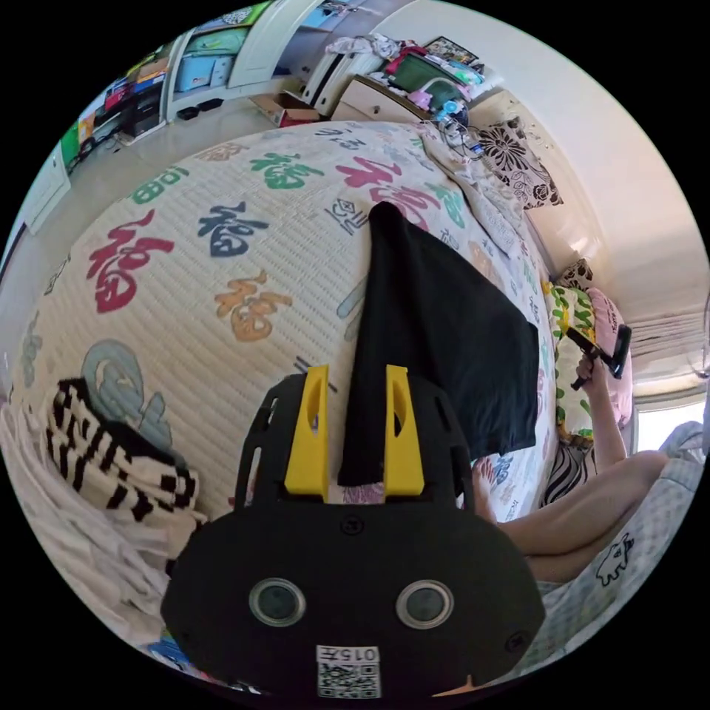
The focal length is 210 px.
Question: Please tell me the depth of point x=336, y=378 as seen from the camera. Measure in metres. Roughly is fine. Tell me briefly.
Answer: It's roughly 0.21 m from the lens.

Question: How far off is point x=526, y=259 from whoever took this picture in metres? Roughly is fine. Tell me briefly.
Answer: I'd say 0.72 m.

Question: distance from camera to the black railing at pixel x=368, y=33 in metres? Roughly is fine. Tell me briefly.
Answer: The camera can't see the black railing from here.

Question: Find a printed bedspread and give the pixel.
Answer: x=222, y=244

